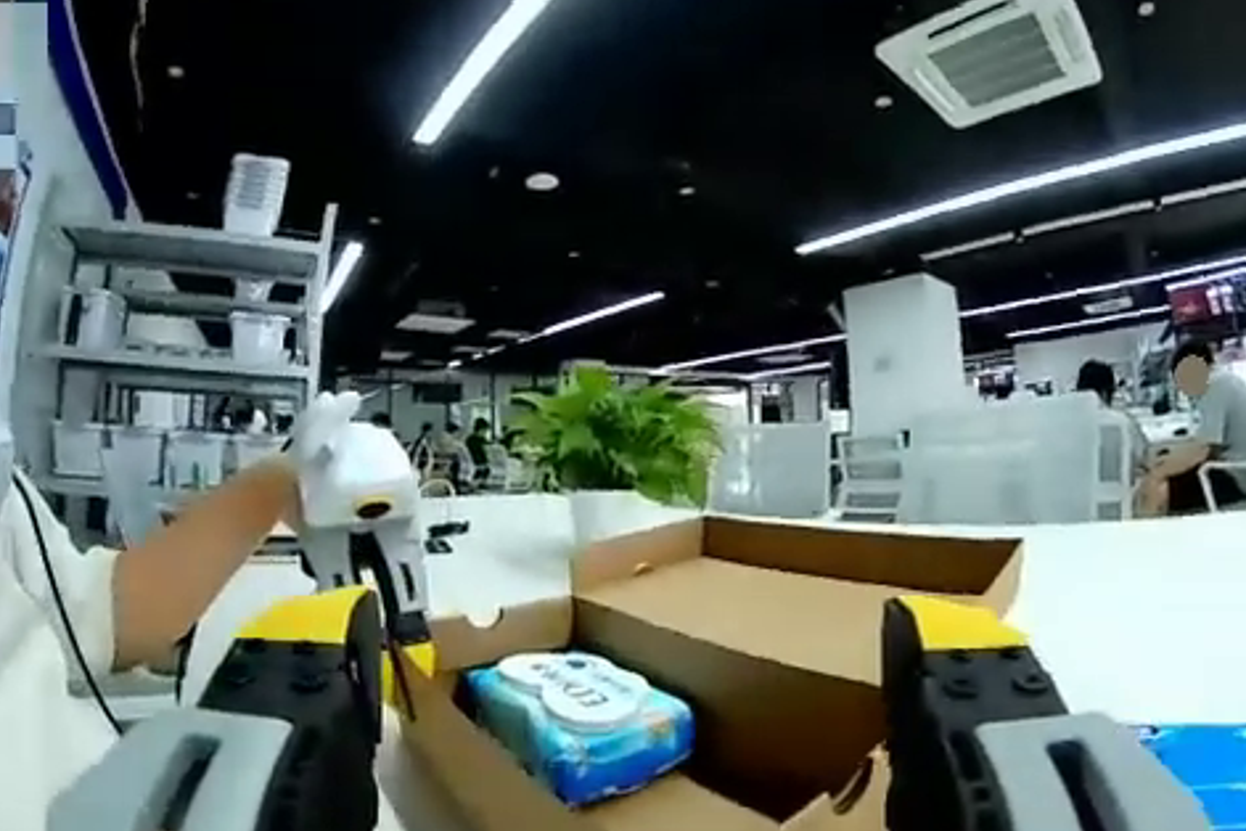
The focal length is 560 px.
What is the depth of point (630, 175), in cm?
348.6
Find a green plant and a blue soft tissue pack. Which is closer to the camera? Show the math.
Green plant: at (601, 435), depth: about 88.5 cm
Blue soft tissue pack: at (588, 726), depth: about 24.9 cm
Compare the depths: 24.9 < 88.5
Closer to the camera: blue soft tissue pack
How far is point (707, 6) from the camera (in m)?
2.030
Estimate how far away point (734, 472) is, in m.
2.130
